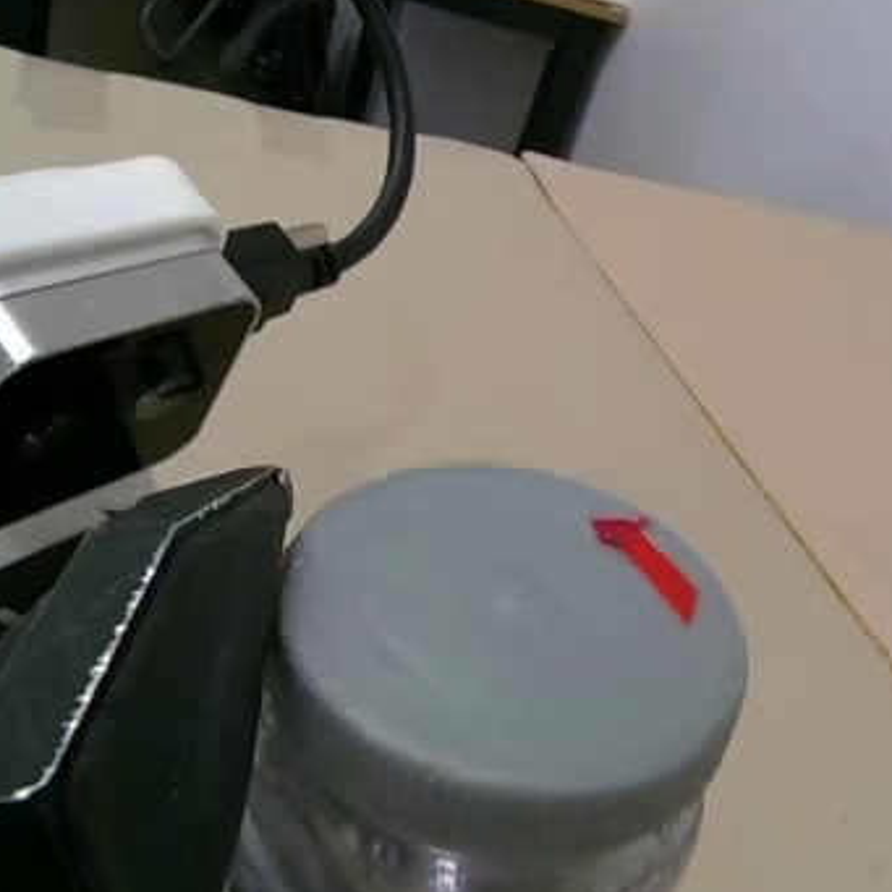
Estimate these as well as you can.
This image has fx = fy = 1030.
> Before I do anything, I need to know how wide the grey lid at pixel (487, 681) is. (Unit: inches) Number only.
1.7
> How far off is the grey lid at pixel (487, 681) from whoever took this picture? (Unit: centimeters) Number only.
8.7
